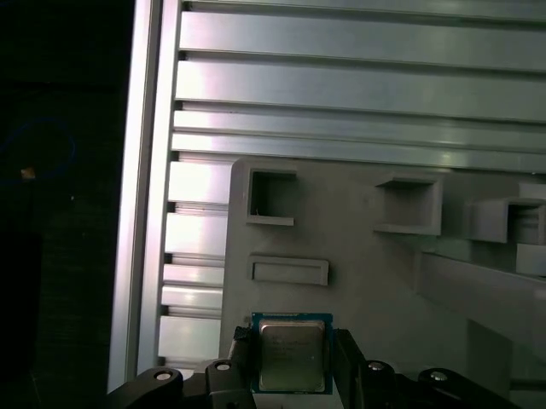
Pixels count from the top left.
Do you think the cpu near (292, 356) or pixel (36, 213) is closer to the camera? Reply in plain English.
That's the cpu near (292, 356).
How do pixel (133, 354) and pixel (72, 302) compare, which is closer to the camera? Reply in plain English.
The nearer one is pixel (133, 354).
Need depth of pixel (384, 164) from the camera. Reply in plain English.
I'd say 261 mm.
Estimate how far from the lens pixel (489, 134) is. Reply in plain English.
Looks like 260 mm.
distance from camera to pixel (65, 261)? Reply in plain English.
It's 1127 mm away.
